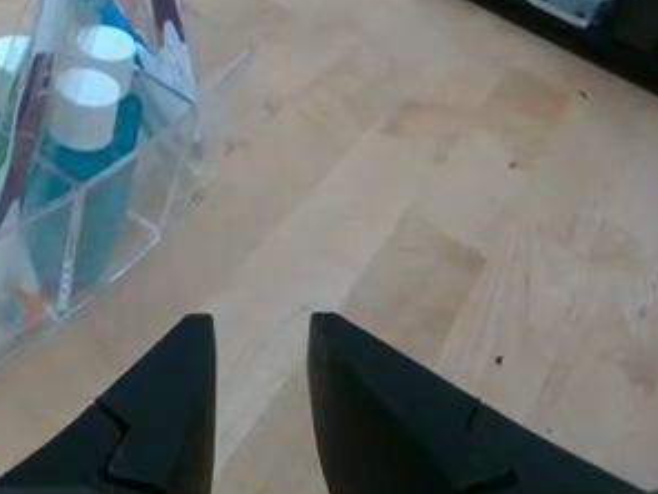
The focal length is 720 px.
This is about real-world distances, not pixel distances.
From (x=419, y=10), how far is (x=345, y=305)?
1.036ft

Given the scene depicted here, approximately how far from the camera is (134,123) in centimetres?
25.7

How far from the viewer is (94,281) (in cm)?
28.8

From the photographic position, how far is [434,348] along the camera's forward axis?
13.35 inches

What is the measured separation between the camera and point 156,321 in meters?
0.294

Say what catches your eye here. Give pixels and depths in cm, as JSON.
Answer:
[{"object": "toothbrushing station", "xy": [7, 185], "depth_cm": 21.1}]

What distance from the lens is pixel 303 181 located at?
385mm

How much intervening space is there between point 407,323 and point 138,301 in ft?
0.405

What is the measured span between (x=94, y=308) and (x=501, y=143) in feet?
0.945

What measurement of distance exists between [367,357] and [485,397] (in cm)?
25.2

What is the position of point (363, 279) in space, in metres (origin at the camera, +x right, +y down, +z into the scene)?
(0.014, 0.015, 0.353)

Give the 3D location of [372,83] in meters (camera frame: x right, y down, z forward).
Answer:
(0.026, -0.105, 0.472)

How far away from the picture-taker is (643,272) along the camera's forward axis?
430 millimetres

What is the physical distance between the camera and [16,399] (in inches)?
9.79

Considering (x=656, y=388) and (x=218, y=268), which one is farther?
(x=656, y=388)

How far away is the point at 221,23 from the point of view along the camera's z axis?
1.521 feet

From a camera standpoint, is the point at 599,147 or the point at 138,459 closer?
the point at 138,459

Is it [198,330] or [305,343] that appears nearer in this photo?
[198,330]
